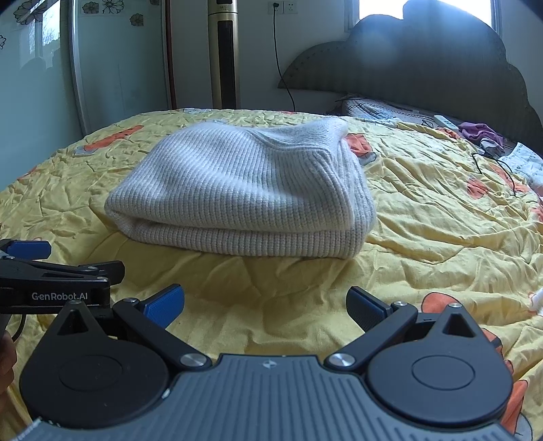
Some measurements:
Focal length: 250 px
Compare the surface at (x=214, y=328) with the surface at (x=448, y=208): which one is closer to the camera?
The surface at (x=214, y=328)

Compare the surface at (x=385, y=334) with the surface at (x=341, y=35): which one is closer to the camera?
The surface at (x=385, y=334)

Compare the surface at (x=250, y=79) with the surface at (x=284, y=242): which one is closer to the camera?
The surface at (x=284, y=242)

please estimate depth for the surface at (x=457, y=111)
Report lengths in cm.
116.3 cm

